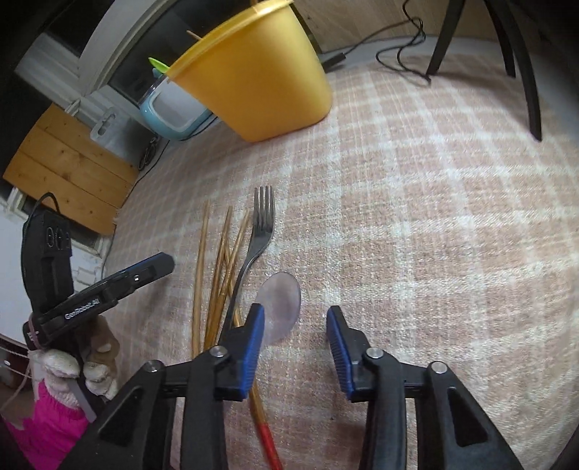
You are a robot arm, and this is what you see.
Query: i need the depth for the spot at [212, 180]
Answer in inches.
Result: 10.3in
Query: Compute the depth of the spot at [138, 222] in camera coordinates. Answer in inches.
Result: 14.6in
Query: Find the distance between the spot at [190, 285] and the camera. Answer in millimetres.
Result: 212mm
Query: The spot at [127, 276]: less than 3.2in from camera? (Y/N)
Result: N
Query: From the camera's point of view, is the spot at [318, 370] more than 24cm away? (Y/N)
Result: N
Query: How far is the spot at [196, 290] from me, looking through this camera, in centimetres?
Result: 20.2cm
